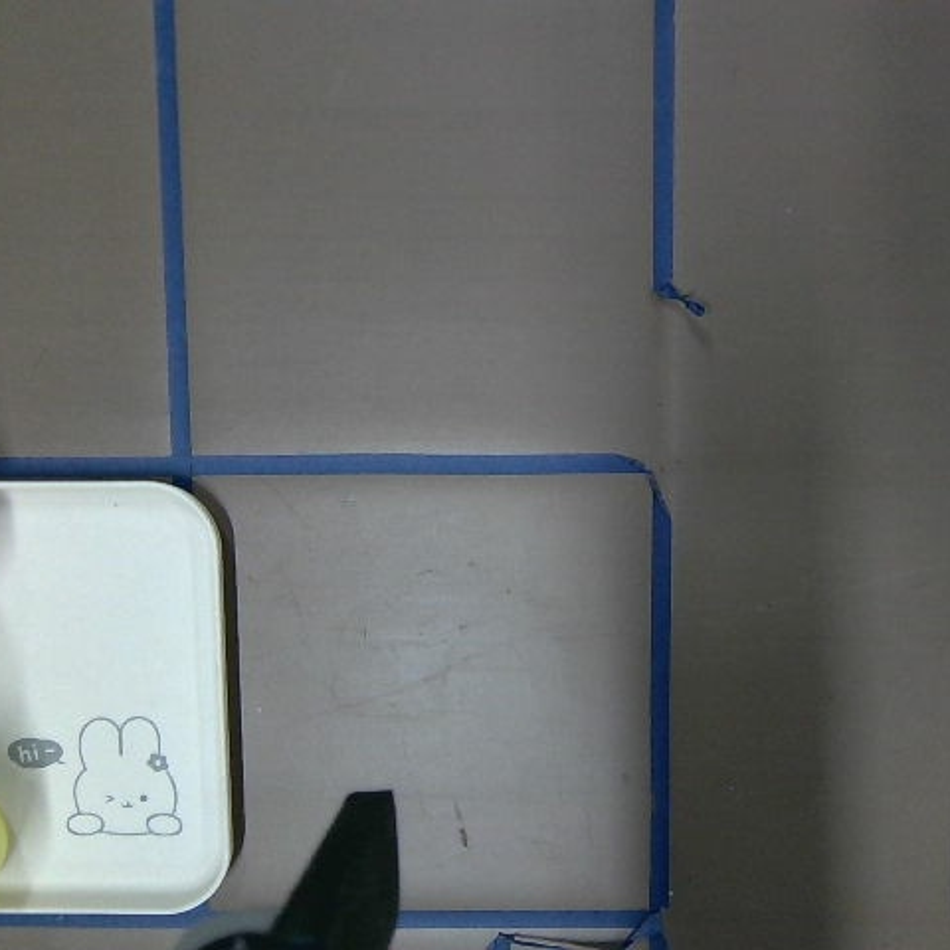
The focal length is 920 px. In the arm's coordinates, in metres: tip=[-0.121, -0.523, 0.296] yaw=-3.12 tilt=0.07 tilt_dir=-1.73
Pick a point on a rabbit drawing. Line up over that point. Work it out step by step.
Rabbit drawing: at (123, 790)
Going straight down, the gripper lands at: (636, 566)
Error right in the picture ≈ -0.267 m
Error up in the picture ≈ -0.112 m
Picture right, in the arm's axes = (cos(yaw), sin(yaw)) = (cos(-3.12), sin(-3.12)) = (-1.000, -0.022)
Picture up, in the arm's axes = (-sin(yaw), cos(yaw)) = (0.022, -1.000)
Move = error right × picture right + error up × picture up = -0.267 × (-1.000, -0.022) + (-0.112) × (0.022, -1.000) = (0.265, 0.118) m
Goal = tip + move = (-0.121, -0.523) + (0.265, 0.118) = (0.144, -0.405) m
Distance to move = √(0.265² + 0.118²) = 0.290 m
Already lined up (within 0.02 m)? 0.290 ≥ 0.02, so no
